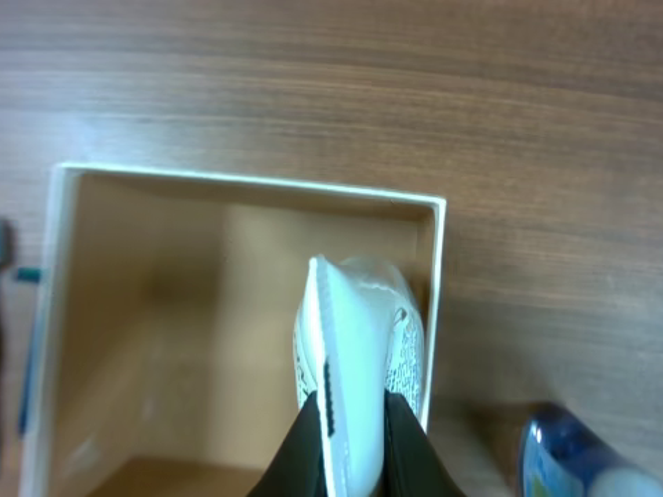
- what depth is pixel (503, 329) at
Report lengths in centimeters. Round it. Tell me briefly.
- The range from the camera to pixel (503, 329) is 30 centimeters.
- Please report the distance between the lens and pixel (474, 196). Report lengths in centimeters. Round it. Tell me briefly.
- Pixel (474, 196) has a depth from the camera of 30 centimeters.
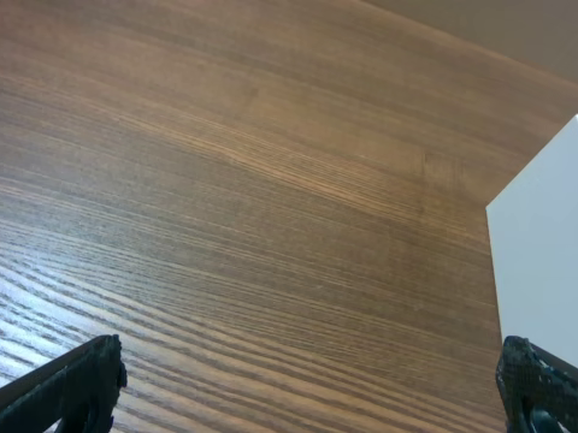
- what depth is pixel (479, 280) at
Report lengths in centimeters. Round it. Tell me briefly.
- The range from the camera to pixel (479, 280) is 28 centimeters.
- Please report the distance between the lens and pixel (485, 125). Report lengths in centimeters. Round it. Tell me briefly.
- Pixel (485, 125) has a depth from the camera of 41 centimeters.
